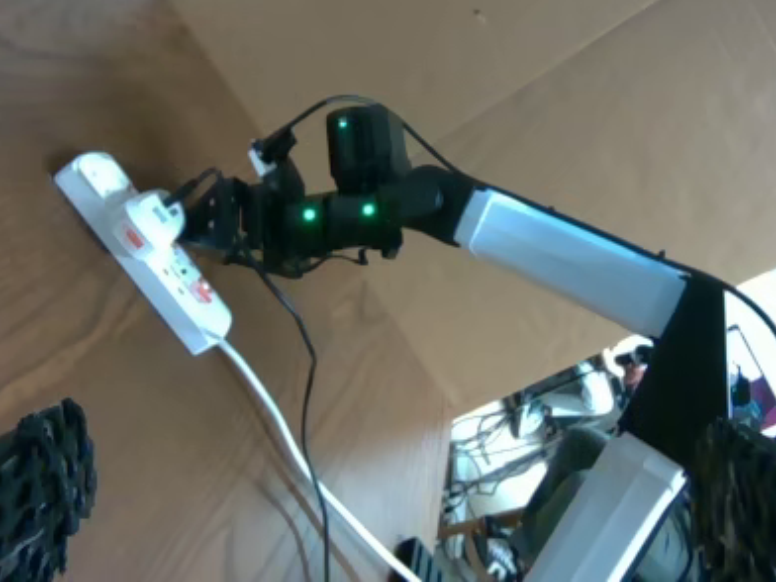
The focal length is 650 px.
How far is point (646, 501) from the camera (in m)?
0.449
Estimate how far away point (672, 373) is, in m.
0.448
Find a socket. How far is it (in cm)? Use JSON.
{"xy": [153, 246], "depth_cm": 54.8}
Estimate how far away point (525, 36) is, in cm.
86.1
